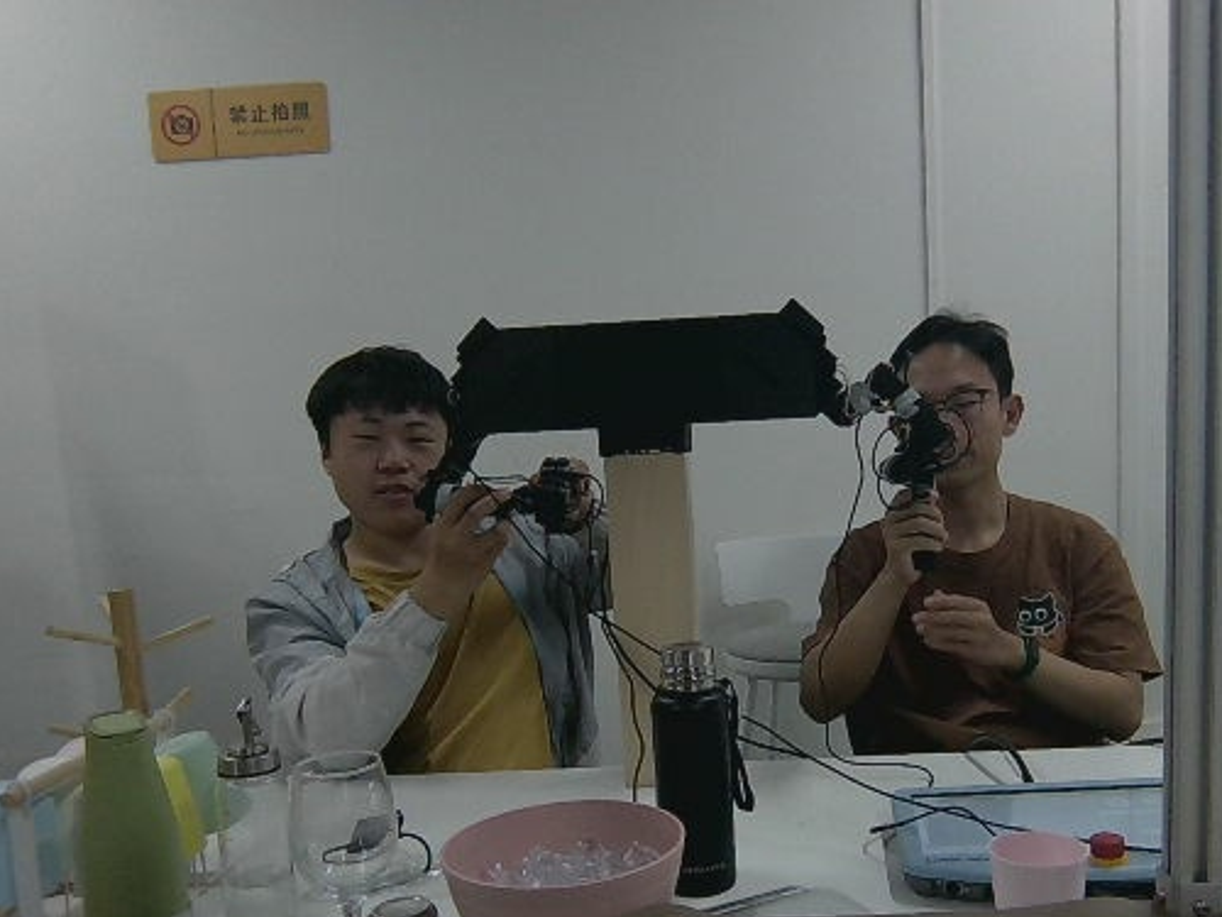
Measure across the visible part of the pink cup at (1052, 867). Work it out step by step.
Physical size ≈ 6.8 cm
Endpoints: (994, 871), (1086, 865)
Size in pixels = √((1086 - 994)² + (871 - 865)²) = 92 px
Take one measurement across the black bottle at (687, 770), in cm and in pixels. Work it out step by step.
Physical size ≈ 7.8 cm
Endpoints: (656, 776), (740, 761)
Size in pixels = √((740 - 656)² + (776 - 761)²) = 85 px
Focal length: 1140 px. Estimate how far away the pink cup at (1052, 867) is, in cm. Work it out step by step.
Distance from the camera = focal length · physical size / size in pixels = 1140 · 6.8 / 92 = 84.3 cm
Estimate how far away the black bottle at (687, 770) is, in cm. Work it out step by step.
Distance from the camera = focal length · physical size / size in pixels = 1140 · 7.8 / 85 = 104.6 cm
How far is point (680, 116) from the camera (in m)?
2.515
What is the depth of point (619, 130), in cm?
252.6
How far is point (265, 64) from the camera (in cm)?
254.2
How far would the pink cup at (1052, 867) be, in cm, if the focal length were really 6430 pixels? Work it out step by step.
Distance from the camera = focal length · physical size / size in pixels = 6430 · 6.8 / 92 = 475.3 cm
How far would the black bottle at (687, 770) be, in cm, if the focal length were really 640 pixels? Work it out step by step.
Distance from the camera = focal length · physical size / size in pixels = 640 · 7.8 / 85 = 58.7 cm
